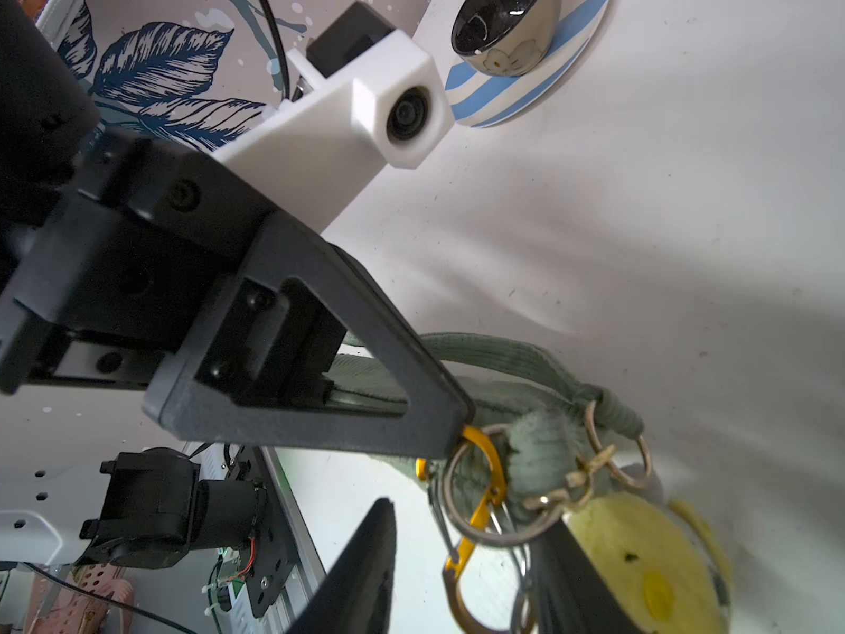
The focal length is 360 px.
Up or down from the gripper's aim in the wrist cam: how far to the blue-striped plate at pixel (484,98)? (Unit: centimetres) Digits only. Count up as positive.
=> 11.1
In image terms, is the blue-striped plate left of the end effector? Reply YES or NO.
=> NO
The blue-striped plate: how far in front of the fingers, along the direction the hand points? (Unit: centimetres) Digits only.
=> 38.5
